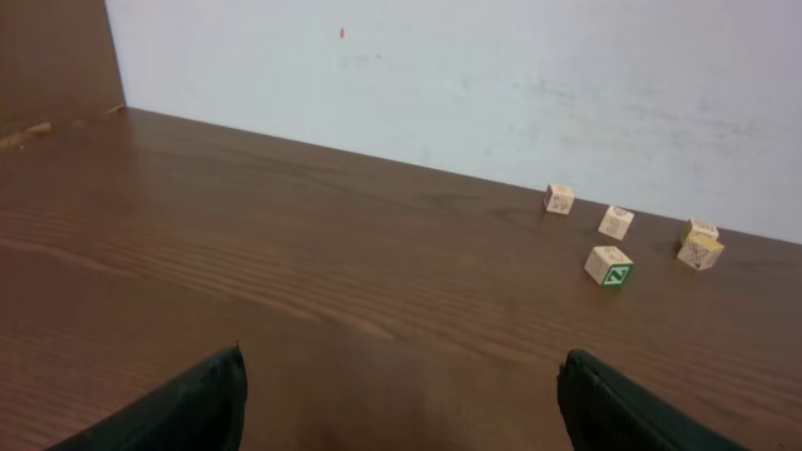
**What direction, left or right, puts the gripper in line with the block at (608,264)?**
right

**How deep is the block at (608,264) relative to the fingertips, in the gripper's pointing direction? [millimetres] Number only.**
285

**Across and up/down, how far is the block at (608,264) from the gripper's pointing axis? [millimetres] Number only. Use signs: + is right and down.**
209, 146

